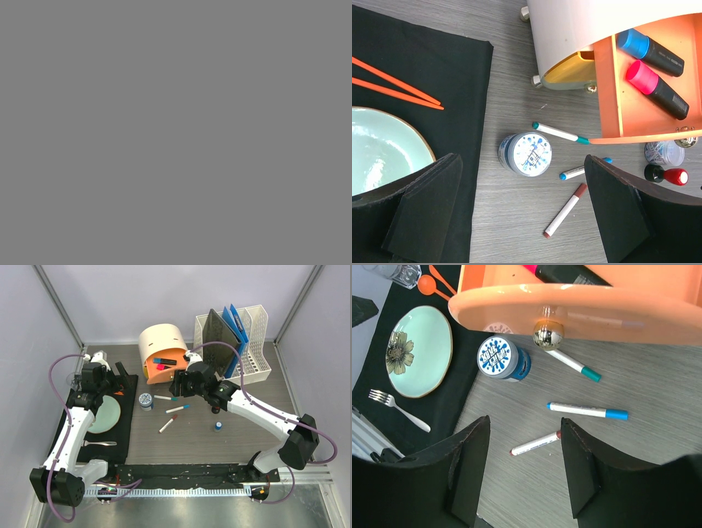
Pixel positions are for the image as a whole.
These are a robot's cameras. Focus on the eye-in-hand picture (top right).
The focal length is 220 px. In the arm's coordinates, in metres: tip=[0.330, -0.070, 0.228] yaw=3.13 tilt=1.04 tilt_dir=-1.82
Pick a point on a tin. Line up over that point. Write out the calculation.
Tin: at (526, 154)
Where the gripper would land: (474, 158)
Offset right in the image ≈ 0.062 m
Offset up in the image ≈ 0.006 m
Image right, in the arm's axes = (cos(yaw), sin(yaw)) = (cos(3.13), sin(3.13)) = (-1.000, 0.012)
Image up, in the arm's axes = (-sin(yaw), cos(yaw)) = (-0.012, -1.000)
Move = offset right * image right + offset up * image up = 0.062 * (-1.000, 0.012) + 0.006 * (-0.012, -1.000) = (-0.062, -0.005) m
Target = tip + move = (0.330, -0.070) + (-0.062, -0.005) = (0.268, -0.075) m
Length of the move = sqrt((-0.062)^2 + (-0.005)^2) = 0.062 m
Lined up already (within 0.02 m)? 0.062 >= 0.02, so no
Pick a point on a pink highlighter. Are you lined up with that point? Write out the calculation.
Pink highlighter: at (658, 89)
Where the gripper would land: (474, 158)
Offset right in the image ≈ 0.171 m
Offset up in the image ≈ 0.077 m
Image right, in the arm's axes = (cos(yaw), sin(yaw)) = (cos(3.13), sin(3.13)) = (-1.000, 0.012)
Image up, in the arm's axes = (-sin(yaw), cos(yaw)) = (-0.012, -1.000)
Move = offset right * image right + offset up * image up = 0.171 * (-1.000, 0.012) + 0.077 * (-0.012, -1.000) = (-0.172, -0.075) m
Target = tip + move = (0.330, -0.070) + (-0.172, -0.075) = (0.158, -0.145) m
Length of the move = sqrt((-0.172)^2 + (-0.075)^2) = 0.188 m
Lined up (within 0.02 m)? 0.188 >= 0.02, so no
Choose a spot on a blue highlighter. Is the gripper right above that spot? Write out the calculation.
Blue highlighter: at (650, 50)
Where the gripper would land: (474, 158)
Offset right in the image ≈ 0.157 m
Offset up in the image ≈ 0.118 m
Image right, in the arm's axes = (cos(yaw), sin(yaw)) = (cos(3.13), sin(3.13)) = (-1.000, 0.012)
Image up, in the arm's axes = (-sin(yaw), cos(yaw)) = (-0.012, -1.000)
Move = offset right * image right + offset up * image up = 0.157 * (-1.000, 0.012) + 0.118 * (-0.012, -1.000) = (-0.158, -0.116) m
Target = tip + move = (0.330, -0.070) + (-0.158, -0.116) = (0.172, -0.186) m
Length of the move = sqrt((-0.158)^2 + (-0.116)^2) = 0.196 m
Lined up (within 0.02 m)? 0.196 >= 0.02, so no
